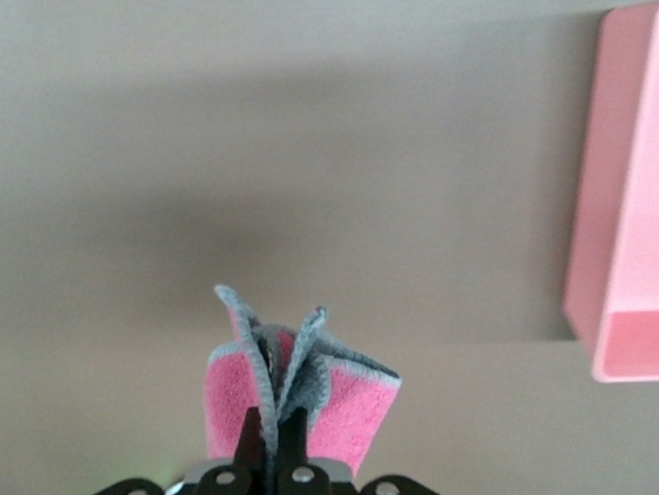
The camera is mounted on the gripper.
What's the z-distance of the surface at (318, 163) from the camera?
0.496 m
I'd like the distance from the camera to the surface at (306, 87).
0.467 m
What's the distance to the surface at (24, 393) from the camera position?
0.631 m
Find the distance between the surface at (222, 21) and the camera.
0.445 m
